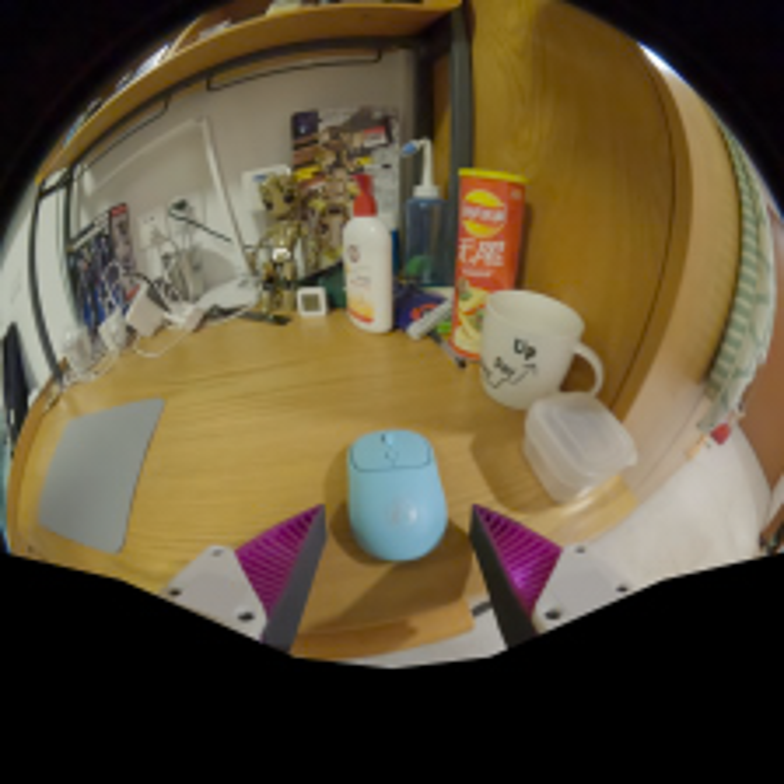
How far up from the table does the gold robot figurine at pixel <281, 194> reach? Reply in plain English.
As it sits, the gold robot figurine at pixel <281, 194> is 21.1 centimetres tall.
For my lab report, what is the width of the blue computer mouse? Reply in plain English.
In reality, the blue computer mouse is 5.9 centimetres wide.
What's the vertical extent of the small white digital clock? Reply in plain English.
In this pose, the height of the small white digital clock is 4.0 centimetres.
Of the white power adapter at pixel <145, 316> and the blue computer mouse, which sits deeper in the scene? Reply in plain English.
Between the white power adapter at pixel <145, 316> and the blue computer mouse, the greater distance from the camera belongs to the white power adapter.
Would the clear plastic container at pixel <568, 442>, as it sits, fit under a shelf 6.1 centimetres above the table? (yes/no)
Yes.
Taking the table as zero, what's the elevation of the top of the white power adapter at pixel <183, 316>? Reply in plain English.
The top of the white power adapter at pixel <183, 316> is 4.2 centimetres above the table.
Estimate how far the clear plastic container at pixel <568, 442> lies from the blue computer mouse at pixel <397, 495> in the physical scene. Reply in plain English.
Taking depth into account, the blue computer mouse at pixel <397, 495> and the clear plastic container at pixel <568, 442> are 12.5 centimetres apart.
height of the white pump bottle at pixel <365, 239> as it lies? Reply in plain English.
The white pump bottle at pixel <365, 239> rises 16.0 centimetres from the table.
